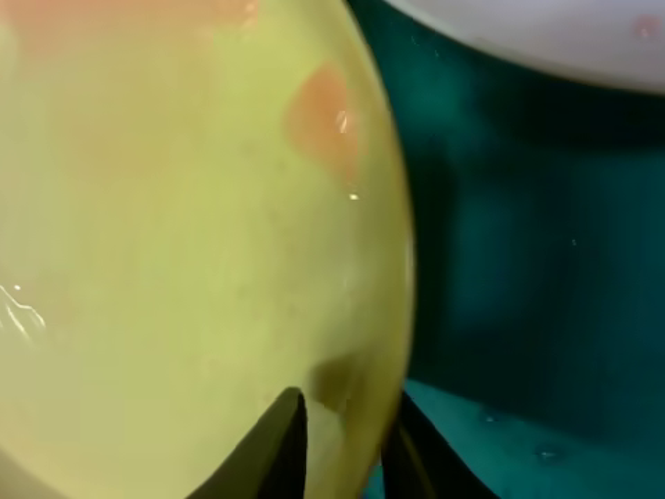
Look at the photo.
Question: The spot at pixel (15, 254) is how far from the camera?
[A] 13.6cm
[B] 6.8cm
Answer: A

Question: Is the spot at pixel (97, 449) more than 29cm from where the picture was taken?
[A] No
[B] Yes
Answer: A

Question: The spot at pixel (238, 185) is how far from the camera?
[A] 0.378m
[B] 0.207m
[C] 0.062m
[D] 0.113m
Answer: D

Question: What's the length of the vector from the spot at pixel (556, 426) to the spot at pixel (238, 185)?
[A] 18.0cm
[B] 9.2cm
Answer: B

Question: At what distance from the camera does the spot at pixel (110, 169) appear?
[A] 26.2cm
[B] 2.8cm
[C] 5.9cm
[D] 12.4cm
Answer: D

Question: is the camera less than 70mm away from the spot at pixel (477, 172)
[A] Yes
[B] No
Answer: B

